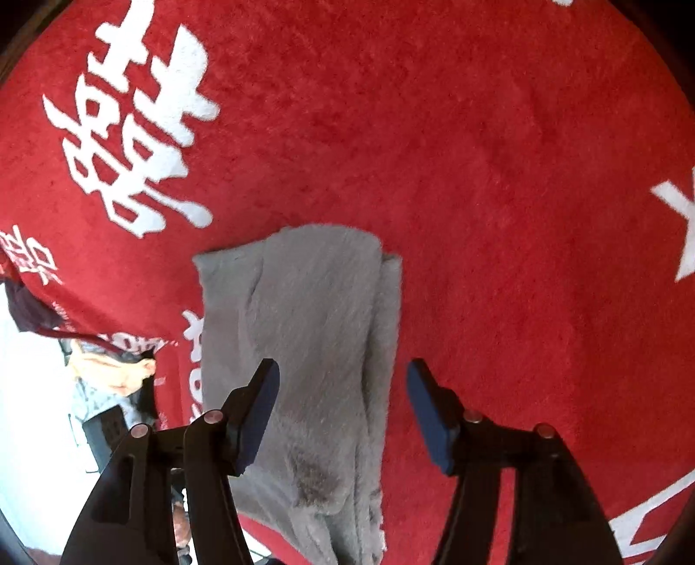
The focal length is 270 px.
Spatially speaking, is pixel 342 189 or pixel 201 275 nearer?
pixel 342 189

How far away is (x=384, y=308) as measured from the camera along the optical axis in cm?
14.7

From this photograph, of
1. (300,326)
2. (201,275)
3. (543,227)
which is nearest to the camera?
(543,227)

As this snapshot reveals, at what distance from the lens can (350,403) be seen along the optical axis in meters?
0.134

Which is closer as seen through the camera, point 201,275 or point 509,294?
point 509,294

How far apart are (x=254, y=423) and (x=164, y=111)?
0.555 ft

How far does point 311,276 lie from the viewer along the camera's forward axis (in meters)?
0.153

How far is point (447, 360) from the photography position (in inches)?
5.09

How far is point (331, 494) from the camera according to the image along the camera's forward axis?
0.387ft

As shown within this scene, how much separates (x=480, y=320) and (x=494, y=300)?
0.041 feet

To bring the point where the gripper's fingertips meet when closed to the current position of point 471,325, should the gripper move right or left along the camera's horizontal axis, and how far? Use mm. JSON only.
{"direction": "right", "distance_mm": 65}

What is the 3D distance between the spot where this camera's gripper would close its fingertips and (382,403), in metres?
0.035

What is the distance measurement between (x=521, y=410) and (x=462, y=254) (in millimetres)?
88

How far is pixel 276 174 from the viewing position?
0.172m

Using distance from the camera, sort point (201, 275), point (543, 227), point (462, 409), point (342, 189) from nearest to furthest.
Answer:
1. point (462, 409)
2. point (543, 227)
3. point (342, 189)
4. point (201, 275)

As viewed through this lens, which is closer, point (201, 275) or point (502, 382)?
point (502, 382)

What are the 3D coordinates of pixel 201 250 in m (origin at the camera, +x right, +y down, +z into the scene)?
(-0.142, -0.046, 0.239)

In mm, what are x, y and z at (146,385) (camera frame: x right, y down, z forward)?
(-807, 370, 828)

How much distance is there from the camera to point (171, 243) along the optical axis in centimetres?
21.9

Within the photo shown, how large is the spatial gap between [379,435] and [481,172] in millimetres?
161

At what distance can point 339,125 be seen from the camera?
13.8 cm

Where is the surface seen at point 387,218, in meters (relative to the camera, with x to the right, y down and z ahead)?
(0.029, -0.049, 0.163)

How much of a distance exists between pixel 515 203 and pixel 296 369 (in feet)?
0.498

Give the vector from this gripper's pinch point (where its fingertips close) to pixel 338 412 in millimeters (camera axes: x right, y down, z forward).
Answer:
(-3, 26, 4)

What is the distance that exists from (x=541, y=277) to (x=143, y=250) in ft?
1.075

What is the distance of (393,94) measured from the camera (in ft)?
0.388

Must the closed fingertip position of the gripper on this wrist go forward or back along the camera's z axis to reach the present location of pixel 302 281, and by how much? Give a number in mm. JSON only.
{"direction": "forward", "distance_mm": 27}
